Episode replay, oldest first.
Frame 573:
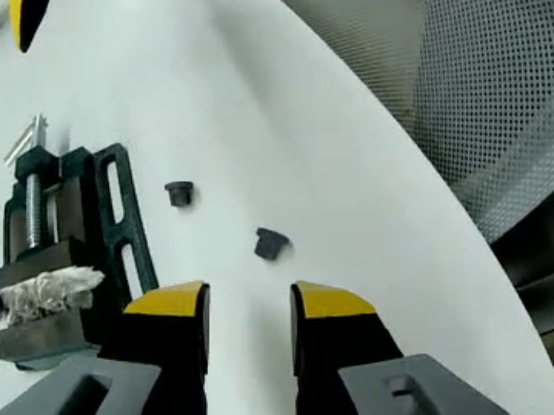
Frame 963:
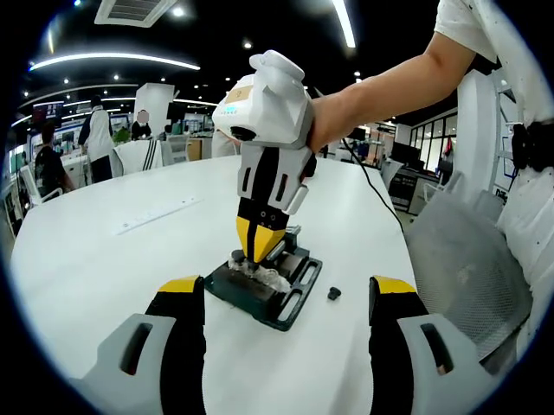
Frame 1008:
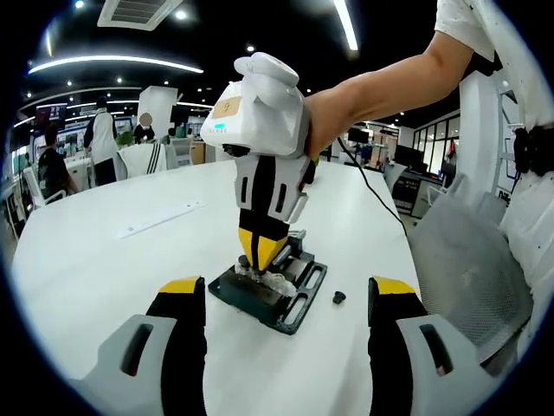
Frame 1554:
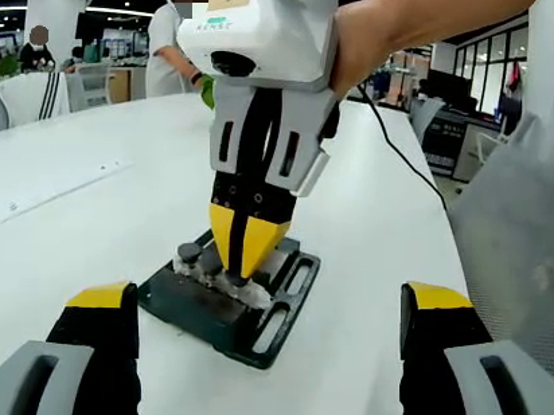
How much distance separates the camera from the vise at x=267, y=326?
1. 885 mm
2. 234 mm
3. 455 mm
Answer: 2
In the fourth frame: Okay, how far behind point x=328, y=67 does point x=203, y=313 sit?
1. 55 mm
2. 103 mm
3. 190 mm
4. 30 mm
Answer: 1
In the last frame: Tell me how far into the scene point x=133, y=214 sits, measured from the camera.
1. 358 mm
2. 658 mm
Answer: 1
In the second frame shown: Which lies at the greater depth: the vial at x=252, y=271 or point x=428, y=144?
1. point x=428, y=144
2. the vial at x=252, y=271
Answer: 1
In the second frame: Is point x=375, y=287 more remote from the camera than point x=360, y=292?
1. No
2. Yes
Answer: 1
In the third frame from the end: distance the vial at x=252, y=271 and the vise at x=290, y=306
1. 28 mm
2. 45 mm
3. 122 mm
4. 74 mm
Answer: 4
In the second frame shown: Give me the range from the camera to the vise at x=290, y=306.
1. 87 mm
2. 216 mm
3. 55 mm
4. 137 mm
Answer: 2
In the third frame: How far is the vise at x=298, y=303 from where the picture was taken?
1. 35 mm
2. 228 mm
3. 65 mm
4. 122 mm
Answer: 2
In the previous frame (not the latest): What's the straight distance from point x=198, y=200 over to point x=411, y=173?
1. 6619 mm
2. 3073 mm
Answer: 2
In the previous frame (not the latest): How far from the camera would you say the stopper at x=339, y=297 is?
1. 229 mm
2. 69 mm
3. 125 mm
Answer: 1
